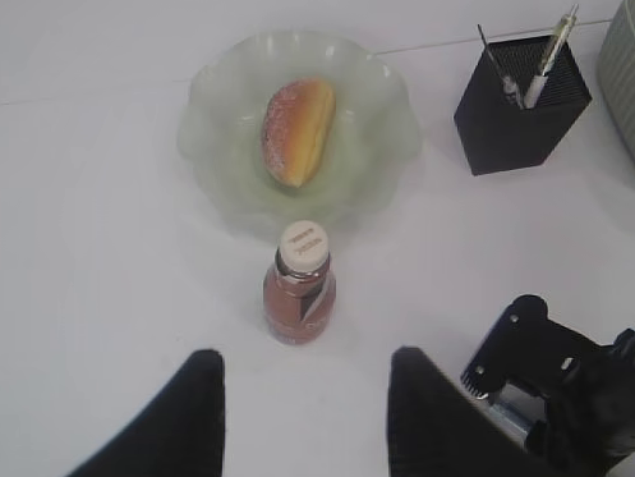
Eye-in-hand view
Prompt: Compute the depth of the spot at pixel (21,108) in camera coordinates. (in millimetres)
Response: The spot at pixel (21,108) sits about 622 millimetres away.

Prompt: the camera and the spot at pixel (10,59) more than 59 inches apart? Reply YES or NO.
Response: NO

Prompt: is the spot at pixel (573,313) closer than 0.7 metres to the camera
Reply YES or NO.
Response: YES

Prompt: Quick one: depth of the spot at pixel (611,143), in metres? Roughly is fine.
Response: Close to 0.64 metres.

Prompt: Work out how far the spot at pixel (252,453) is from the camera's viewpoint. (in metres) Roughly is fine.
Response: Close to 0.50 metres.

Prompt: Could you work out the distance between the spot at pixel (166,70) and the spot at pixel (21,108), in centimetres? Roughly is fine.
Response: Estimated: 15 centimetres.

